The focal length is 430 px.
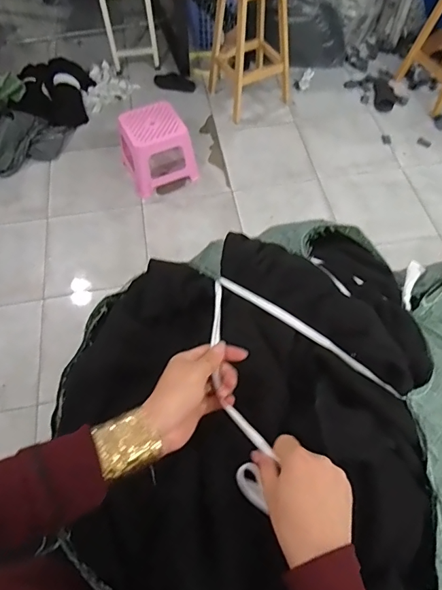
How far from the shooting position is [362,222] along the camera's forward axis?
5.876 feet

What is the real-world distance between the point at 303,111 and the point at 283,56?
295mm

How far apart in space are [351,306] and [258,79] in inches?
76.31

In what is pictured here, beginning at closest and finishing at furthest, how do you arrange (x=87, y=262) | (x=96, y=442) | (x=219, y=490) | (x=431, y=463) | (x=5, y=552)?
(x=5, y=552), (x=96, y=442), (x=219, y=490), (x=431, y=463), (x=87, y=262)

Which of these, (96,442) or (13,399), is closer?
(96,442)

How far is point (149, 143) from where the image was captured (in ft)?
5.495

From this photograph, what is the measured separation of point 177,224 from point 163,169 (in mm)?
276

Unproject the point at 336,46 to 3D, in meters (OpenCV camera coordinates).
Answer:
(0.609, -1.302, 2.162)

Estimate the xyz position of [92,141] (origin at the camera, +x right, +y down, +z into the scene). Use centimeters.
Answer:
(-61.2, -74.0, 203.2)

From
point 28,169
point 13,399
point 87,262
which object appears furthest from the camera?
point 28,169

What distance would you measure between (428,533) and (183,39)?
91.02 inches

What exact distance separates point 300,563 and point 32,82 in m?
2.302

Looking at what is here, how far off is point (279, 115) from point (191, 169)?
24.16 inches

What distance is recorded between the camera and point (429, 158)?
1.951m

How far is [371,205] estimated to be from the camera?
1849mm

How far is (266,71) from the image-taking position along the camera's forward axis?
2.035 m

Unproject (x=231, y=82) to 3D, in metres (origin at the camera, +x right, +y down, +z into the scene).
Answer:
(0.057, -1.123, 2.197)

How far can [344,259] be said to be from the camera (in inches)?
23.37

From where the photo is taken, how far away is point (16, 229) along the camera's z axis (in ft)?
5.756

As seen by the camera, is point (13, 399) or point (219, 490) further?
point (13, 399)

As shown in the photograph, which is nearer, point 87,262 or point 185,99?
point 87,262

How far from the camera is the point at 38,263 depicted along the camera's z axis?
1.731 meters

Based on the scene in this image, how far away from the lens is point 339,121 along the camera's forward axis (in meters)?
2.097
